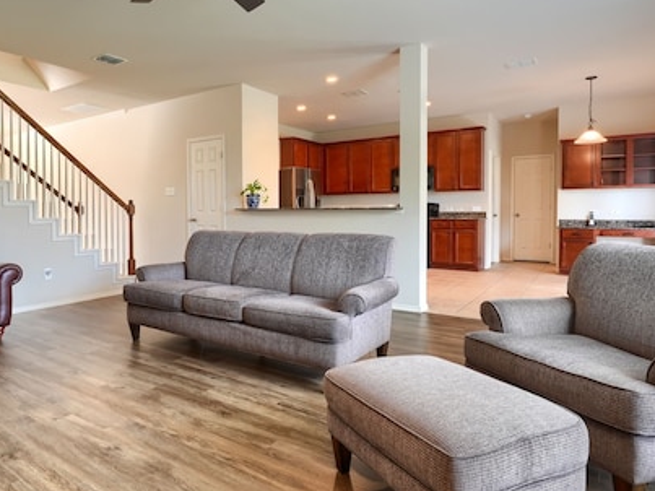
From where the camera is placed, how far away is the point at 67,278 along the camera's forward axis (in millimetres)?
5153

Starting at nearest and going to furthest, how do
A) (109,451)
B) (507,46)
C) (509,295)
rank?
(109,451) → (507,46) → (509,295)

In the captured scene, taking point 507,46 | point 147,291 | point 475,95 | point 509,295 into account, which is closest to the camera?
point 147,291

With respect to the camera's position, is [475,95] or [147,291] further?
[475,95]

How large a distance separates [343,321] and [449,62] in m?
4.07

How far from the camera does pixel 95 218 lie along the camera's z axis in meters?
5.88

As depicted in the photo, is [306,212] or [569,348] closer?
[569,348]

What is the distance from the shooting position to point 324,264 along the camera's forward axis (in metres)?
3.50

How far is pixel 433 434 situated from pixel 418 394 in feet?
0.70

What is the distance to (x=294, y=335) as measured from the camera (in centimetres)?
293

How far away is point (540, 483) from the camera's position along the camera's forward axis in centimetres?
153

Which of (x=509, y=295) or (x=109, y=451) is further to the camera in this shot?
(x=509, y=295)

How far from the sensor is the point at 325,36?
461 cm

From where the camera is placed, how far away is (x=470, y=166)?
28.6 ft

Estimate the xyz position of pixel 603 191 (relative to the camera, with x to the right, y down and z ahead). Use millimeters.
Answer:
(4415, -916, 8394)

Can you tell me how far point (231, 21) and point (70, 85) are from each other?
328 cm

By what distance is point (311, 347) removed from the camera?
2886 mm

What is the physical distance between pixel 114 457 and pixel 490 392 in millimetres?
1594

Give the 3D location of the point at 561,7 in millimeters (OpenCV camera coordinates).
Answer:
(1940, -2036, 4244)

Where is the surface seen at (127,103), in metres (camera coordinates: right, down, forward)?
(-3.24, -2.30, 6.94)

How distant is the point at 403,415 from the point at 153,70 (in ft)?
17.1

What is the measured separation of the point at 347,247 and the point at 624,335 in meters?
1.67

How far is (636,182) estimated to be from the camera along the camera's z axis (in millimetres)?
8107
